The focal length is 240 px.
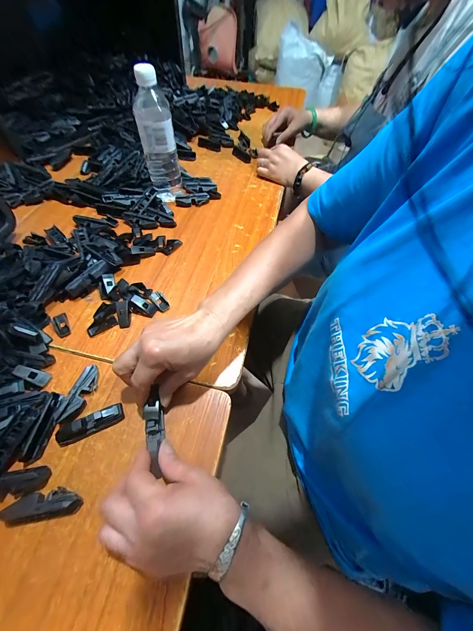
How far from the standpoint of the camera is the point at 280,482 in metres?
0.347

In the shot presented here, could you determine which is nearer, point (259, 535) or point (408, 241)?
point (408, 241)

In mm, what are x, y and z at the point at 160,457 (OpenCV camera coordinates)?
(-84, 157, 267)

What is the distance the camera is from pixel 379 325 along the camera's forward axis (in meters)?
0.206

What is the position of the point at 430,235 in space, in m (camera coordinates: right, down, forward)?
(0.142, -0.059, 0.177)

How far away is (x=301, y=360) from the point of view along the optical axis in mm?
327

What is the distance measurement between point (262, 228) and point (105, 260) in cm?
30.8

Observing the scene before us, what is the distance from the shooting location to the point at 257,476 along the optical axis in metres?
0.363

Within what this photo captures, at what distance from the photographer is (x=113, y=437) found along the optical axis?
0.292 m

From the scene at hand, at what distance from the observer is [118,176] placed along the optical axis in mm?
560

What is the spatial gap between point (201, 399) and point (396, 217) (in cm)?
29.1

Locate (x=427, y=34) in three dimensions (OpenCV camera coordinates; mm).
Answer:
(334, -492, 422)

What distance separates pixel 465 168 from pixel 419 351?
0.428ft

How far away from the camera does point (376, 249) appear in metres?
0.219

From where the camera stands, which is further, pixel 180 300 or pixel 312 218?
pixel 180 300

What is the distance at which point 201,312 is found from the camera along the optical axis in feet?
0.942

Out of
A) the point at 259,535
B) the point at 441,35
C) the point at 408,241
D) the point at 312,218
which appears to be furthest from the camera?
the point at 441,35

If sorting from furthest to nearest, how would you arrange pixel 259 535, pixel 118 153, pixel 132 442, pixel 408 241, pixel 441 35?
pixel 118 153, pixel 441 35, pixel 132 442, pixel 259 535, pixel 408 241

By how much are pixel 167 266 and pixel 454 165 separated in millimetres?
391

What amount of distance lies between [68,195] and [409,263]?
0.645 metres

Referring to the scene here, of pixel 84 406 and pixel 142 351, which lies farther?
pixel 84 406

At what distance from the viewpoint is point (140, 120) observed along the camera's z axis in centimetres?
42.7

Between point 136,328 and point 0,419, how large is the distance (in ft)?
0.603
